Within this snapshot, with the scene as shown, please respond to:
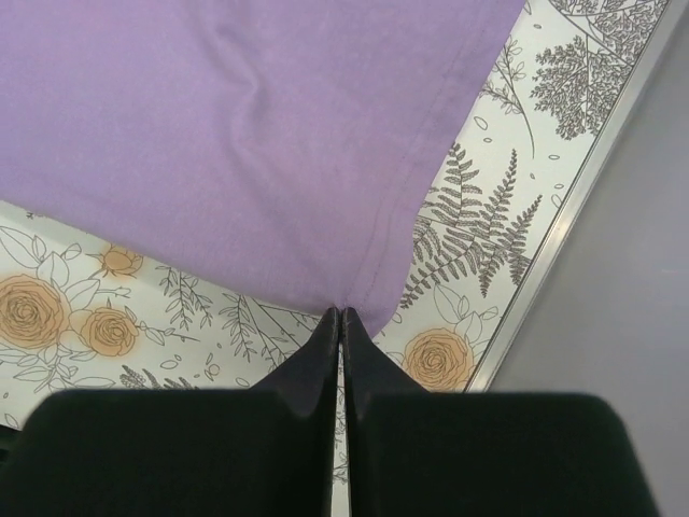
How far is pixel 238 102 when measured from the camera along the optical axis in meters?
0.193

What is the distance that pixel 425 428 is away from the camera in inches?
1.26

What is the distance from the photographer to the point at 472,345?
0.235 m

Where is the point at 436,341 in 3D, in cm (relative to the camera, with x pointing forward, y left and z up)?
(23.3, -5.1, -4.3)

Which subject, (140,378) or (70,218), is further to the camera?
(140,378)

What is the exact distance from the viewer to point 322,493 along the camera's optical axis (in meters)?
0.066

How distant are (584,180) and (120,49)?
23.7 centimetres

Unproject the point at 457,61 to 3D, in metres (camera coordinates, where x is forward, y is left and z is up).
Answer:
(0.203, -0.054, 0.097)

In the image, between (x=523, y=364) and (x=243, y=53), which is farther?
(x=523, y=364)

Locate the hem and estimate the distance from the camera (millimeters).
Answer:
(390, 226), 212 millimeters

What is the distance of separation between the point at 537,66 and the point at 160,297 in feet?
0.736

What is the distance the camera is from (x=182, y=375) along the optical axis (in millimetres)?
224

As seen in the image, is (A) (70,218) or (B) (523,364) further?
(B) (523,364)

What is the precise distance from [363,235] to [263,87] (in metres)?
0.083

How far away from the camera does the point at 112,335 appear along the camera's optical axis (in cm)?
21.7

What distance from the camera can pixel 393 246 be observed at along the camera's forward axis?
213 millimetres

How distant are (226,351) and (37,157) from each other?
0.127m

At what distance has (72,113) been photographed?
18.8 centimetres

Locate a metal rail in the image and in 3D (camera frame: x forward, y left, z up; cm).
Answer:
(574, 198), at (22.6, -12.3, 3.5)
